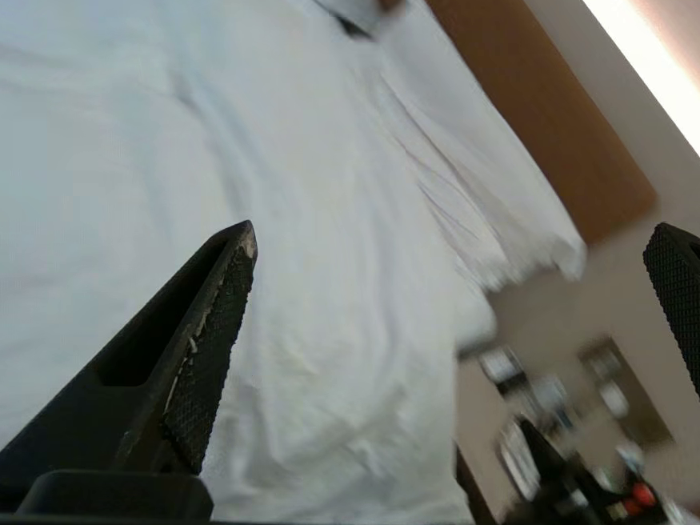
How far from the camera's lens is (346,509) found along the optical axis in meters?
0.662

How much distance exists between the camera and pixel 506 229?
113.2cm

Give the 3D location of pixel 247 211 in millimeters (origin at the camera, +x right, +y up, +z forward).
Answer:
(-105, 53, 565)

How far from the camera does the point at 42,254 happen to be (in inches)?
15.53

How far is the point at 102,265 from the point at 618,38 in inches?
49.95

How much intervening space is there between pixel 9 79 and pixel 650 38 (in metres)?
1.268

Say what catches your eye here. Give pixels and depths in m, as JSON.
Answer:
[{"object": "duvet", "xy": [54, 165], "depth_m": 0.437}]

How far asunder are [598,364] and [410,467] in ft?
2.408

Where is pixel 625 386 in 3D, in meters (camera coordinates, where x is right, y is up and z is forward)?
(0.649, -0.293, 1.188)

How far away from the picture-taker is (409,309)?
2.326 feet

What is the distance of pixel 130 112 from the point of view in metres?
0.536

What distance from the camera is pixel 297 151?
2.204 ft

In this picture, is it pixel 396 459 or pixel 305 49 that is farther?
pixel 305 49

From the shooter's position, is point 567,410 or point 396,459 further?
point 567,410

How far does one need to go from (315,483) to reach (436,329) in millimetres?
262

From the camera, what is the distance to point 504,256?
3.641ft

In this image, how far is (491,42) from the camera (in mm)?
1332

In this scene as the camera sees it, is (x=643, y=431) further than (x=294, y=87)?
Yes
